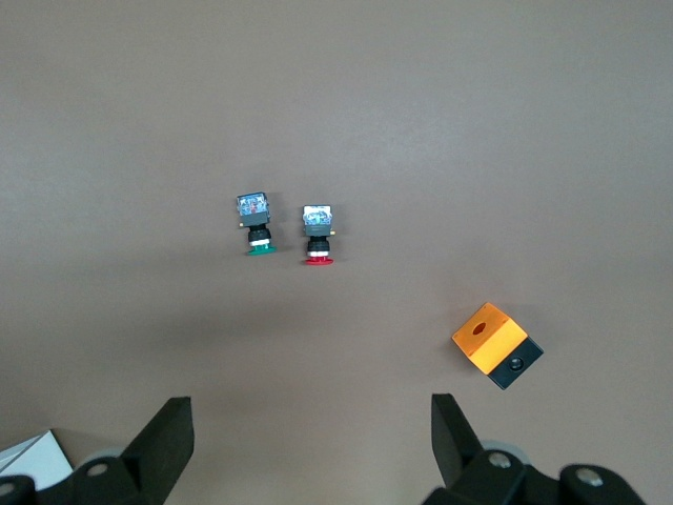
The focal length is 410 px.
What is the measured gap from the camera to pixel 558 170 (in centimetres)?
53.7

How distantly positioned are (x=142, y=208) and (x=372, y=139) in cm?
31.6

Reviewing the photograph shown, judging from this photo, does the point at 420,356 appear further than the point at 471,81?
Yes

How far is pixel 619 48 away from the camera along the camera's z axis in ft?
1.682

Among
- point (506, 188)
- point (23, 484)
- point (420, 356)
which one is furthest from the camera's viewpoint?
point (420, 356)

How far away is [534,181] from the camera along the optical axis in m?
0.539

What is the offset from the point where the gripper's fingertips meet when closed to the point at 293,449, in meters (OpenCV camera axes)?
(-0.055, 0.228, 0.433)

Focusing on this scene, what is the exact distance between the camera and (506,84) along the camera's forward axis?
1.698ft

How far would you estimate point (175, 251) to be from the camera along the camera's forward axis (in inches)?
21.45

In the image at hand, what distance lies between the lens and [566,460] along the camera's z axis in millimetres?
611

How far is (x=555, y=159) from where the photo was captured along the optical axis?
1.753 feet

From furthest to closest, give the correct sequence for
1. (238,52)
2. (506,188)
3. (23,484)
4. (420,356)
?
(420,356) → (506,188) → (238,52) → (23,484)

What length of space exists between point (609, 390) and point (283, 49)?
0.658 meters

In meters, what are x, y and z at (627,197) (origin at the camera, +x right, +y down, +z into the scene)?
(0.390, -0.077, 0.544)

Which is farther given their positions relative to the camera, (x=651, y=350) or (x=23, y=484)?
(x=651, y=350)

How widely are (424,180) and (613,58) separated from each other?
0.284 metres

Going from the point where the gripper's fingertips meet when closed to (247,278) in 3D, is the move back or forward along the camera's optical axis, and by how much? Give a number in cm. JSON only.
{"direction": "forward", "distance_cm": 38.9}

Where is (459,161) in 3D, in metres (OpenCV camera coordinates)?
(0.157, -0.122, 0.533)

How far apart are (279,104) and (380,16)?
0.165 meters

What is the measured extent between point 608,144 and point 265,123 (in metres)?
0.451

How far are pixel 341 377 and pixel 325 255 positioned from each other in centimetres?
18.5

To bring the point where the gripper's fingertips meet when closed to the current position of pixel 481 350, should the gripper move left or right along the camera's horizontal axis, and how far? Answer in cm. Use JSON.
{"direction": "right", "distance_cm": 18.7}

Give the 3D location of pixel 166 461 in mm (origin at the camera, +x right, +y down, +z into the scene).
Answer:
(-55, 66, 128)

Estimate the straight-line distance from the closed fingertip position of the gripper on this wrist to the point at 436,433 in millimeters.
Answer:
51

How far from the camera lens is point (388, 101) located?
518 mm

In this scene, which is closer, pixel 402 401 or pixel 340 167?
pixel 340 167

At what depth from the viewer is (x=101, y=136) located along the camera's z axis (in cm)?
51.7
